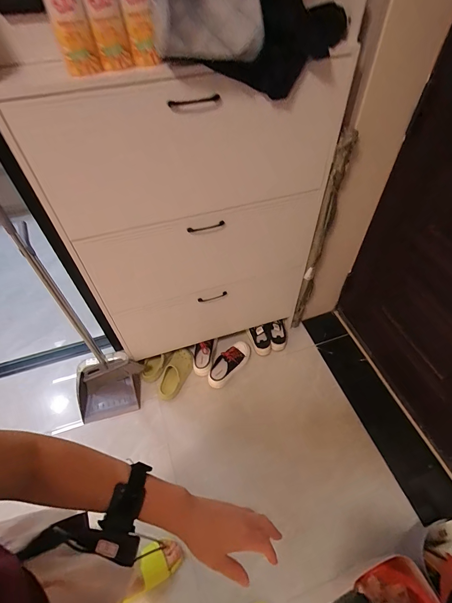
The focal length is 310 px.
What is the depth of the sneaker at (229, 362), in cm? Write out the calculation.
Edge pixels: (208, 383), (248, 344)
True size parallel to the image plane ≈ 25.9 cm
Apparent size = √((248 − 208)² + (383 − 344)²) = 56 px
Depth = focal length × true size / apparent size = 310 × 25.9 / 56 = 143.4 cm
